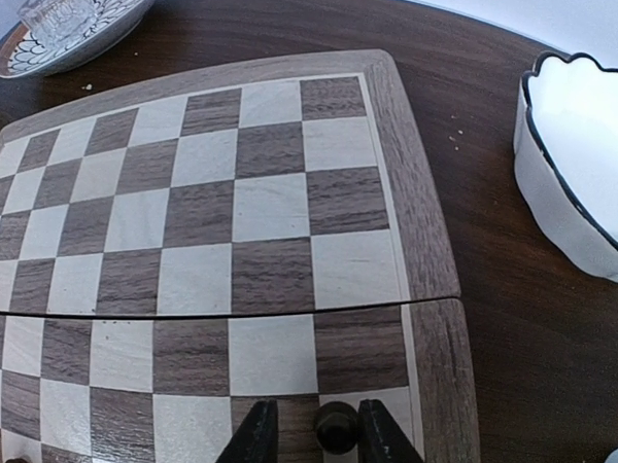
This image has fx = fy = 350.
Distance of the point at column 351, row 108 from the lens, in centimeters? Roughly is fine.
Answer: roughly 16 centimeters
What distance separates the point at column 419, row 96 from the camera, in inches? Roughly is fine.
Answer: roughly 8 inches
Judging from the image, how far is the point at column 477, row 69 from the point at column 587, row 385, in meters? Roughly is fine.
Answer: roughly 0.21 meters
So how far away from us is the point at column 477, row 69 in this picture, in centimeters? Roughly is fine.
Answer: roughly 20 centimeters
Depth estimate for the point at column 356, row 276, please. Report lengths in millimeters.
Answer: roughly 125 millimeters
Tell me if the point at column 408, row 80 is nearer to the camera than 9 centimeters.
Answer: no
